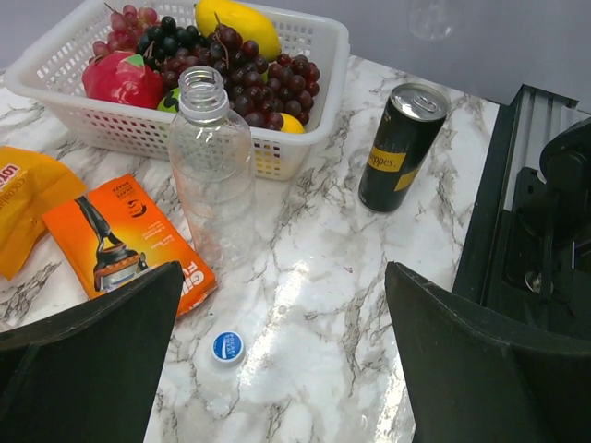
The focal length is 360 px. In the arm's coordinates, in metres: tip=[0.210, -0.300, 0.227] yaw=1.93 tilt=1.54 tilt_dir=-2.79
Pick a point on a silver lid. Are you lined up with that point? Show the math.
Silver lid: pixel (419, 101)
Where the gripper would land if it went straight down: (274, 394)
Gap right in the picture ≈ 0.124 m
Gap up in the picture ≈ 0.218 m
Picture right, in the arm's axes = (cos(yaw), sin(yaw)) = (cos(1.93), sin(1.93)) = (-0.352, 0.936)
Picture up, in the arm's axes = (-sin(yaw), cos(yaw)) = (-0.936, -0.352)
Move = gap right * picture right + gap up * picture up = 0.124 * (-0.352, 0.936) + 0.218 * (-0.936, -0.352) = (-0.248, 0.039) m
New position = tip + move = (0.210, -0.300) + (-0.248, 0.039) = (-0.038, -0.261) m
Distance to move = sqrt((-0.248)^2 + 0.039^2) = 0.251 m
Lined up (within 0.02 m)? 0.251 >= 0.02, so no
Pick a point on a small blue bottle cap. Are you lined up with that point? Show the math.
Small blue bottle cap: pixel (228, 345)
Where the gripper would land if it went straight down: (274, 394)
Gap right in the picture ≈ -0.042 m
Gap up in the picture ≈ 0.037 m
Picture right, in the arm's axes = (cos(yaw), sin(yaw)) = (cos(1.93), sin(1.93)) = (-0.352, 0.936)
Picture up, in the arm's axes = (-sin(yaw), cos(yaw)) = (-0.936, -0.352)
Move = gap right * picture right + gap up * picture up = -0.042 * (-0.352, 0.936) + 0.037 * (-0.936, -0.352) = (-0.020, -0.052) m
New position = tip + move = (0.210, -0.300) + (-0.020, -0.052) = (0.190, -0.352) m
Distance to move = sqrt((-0.020)^2 + (-0.052)^2) = 0.056 m
Lined up (within 0.02 m)? 0.056 >= 0.02, so no
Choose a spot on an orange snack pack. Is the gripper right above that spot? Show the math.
Orange snack pack: pixel (114, 234)
Where the gripper would land if it went straight down: (274, 394)
Gap right in the picture ≈ -0.170 m
Gap up in the picture ≈ 0.143 m
Picture right, in the arm's axes = (cos(yaw), sin(yaw)) = (cos(1.93), sin(1.93)) = (-0.352, 0.936)
Picture up, in the arm's axes = (-sin(yaw), cos(yaw)) = (-0.936, -0.352)
Move = gap right * picture right + gap up * picture up = -0.170 * (-0.352, 0.936) + 0.143 * (-0.936, -0.352) = (-0.074, -0.209) m
New position = tip + move = (0.210, -0.300) + (-0.074, -0.209) = (0.136, -0.509) m
Distance to move = sqrt((-0.074)^2 + (-0.209)^2) = 0.222 m
Lined up (within 0.02 m)? 0.222 >= 0.02, so no
